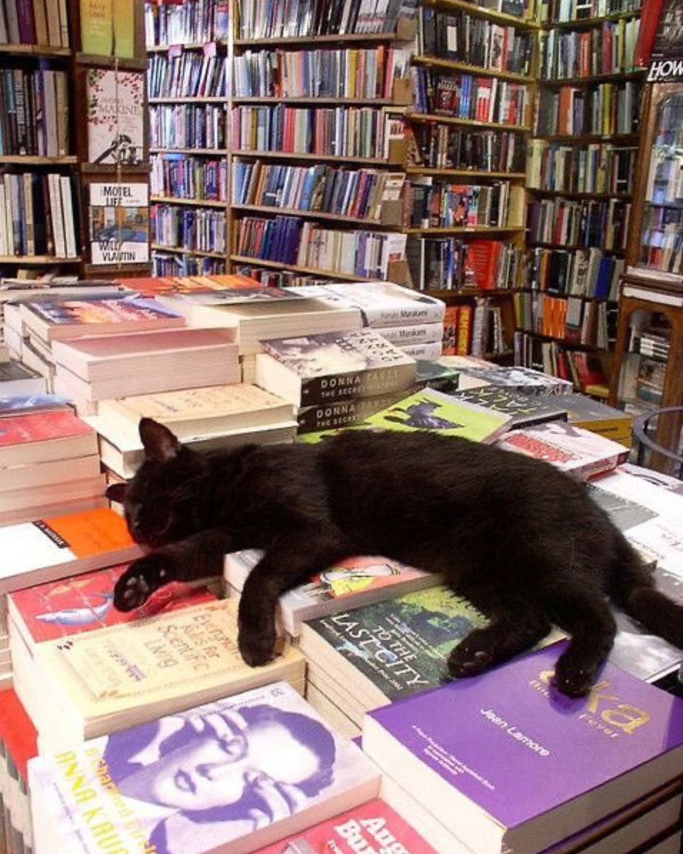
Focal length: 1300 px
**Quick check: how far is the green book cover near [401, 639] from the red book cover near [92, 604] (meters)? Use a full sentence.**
distance from the green book cover near [401, 639] to the red book cover near [92, 604] is roughly 0.203 meters

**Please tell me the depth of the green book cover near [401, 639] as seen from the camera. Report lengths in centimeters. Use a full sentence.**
Seen from the camera, the green book cover near [401, 639] lies at a depth of 76.6 centimeters.

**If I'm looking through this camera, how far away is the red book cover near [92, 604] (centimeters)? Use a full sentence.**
In this image, the depth of the red book cover near [92, 604] is roughly 82.6 centimeters.

